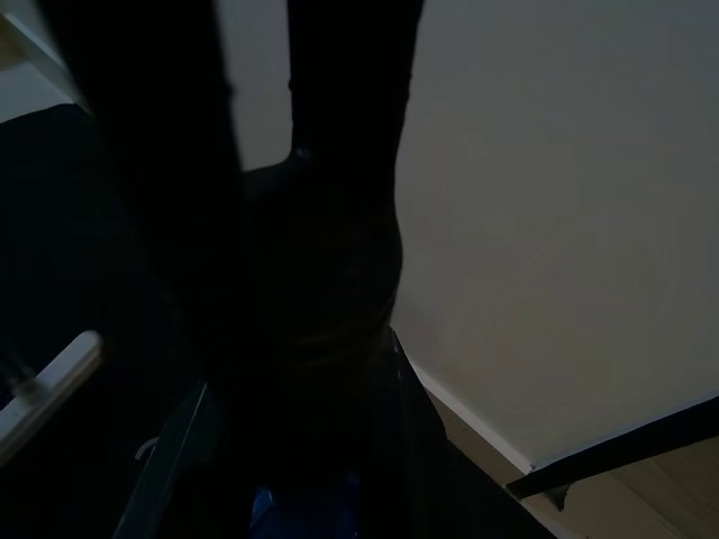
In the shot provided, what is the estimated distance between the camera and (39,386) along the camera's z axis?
0.58 metres

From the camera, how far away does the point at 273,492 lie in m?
0.08

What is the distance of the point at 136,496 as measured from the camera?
64mm

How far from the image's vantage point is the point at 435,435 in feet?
0.22

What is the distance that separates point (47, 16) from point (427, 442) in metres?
0.07

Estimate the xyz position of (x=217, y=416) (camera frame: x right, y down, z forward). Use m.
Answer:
(-0.022, 0.024, 0.071)

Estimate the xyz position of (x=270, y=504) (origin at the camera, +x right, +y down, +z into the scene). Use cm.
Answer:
(-1.5, 4.1, 7.7)

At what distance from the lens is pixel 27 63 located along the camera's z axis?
964 mm

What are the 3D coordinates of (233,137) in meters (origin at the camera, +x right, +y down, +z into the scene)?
(-0.016, -0.016, 0.056)

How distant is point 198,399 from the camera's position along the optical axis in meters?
0.07

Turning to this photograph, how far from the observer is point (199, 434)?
2.73 inches

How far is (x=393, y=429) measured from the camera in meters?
0.07

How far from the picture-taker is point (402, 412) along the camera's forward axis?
69 millimetres
